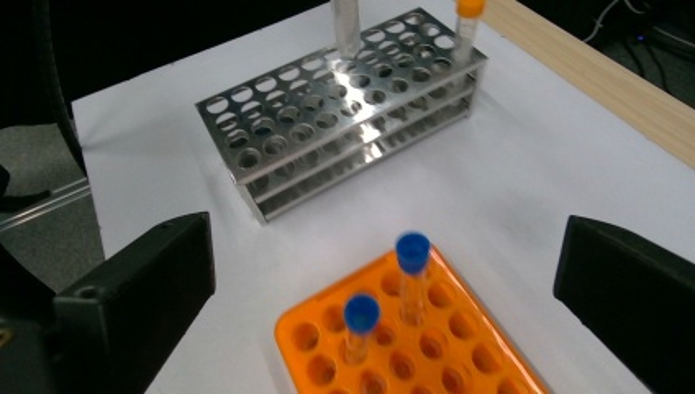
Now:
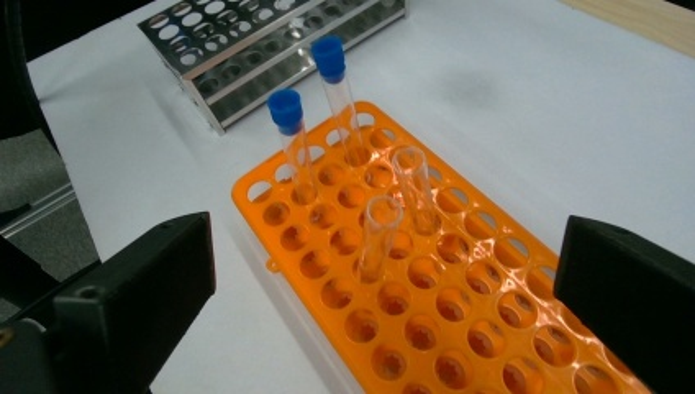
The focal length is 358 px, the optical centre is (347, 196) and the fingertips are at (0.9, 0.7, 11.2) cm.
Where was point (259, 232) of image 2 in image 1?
[301, 389]
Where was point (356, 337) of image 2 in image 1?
out of view
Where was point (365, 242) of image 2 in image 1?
out of view
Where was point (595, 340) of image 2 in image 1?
out of view
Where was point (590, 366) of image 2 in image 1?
out of view
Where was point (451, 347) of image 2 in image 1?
out of view
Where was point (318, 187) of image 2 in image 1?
[370, 346]
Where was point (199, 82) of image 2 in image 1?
[251, 183]
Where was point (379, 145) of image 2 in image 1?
[437, 302]
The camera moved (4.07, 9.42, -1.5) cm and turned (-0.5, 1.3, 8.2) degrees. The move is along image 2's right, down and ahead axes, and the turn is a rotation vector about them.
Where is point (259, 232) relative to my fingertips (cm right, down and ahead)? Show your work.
Same point in image 1: (301, 389)
Lens distortion: small
Without the rotation = (301, 389) rotated by (0.5, -1.3, -8.2) degrees = (321, 391)
Shift in y = 391 − 232 = 159 px
Pixels from centre = 391 − 196 = 195 px
Depth = (focal length × move down − pixels from centre × move ahead) ÷ shift = (358 × 9.42 − 195 × (-1.5)) ÷ 159 = (3372.36 − (-292.5)) ÷ 159 = 3664.86 ÷ 159 = 23.0 cm
Right of the camera = (x − centre x) × depth ÷ focal length = (259 − 347) × 23.0 ÷ 358 = -5.7 cm
Down from the camera = (y − centre y) × depth ÷ focal length = (232 − 196) × 23.0 ÷ 358 = 2.3 cm
Offset = (right, down, depth) − fingertips = (-5.7, 2.3, 23.0) − (0.9, 0.7, 11.2) = (-6.6, 1.6, 11.8) cm
Would the fingertips close on that exact spot? no
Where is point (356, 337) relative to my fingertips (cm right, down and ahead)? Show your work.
Same point in image 1: out of view, so can't triangulate
Estimated depth ≈ 19.0 cm
Right of the camera = (x − centre x) × depth ÷ focal length = (356 − 347) × 19.0 ÷ 358 = 0.5 cm
Down from the camera = (y − centre y) × depth ÷ focal length = (337 − 196) × 19.0 ÷ 358 = 7.5 cm
Offset = (right, down, depth) − fingertips = (0.5, 7.5, 19.0) − (0.9, 0.7, 11.2) = (-0.4, 6.8, 7.8) cm
Would the fingertips close on that exact spot? no
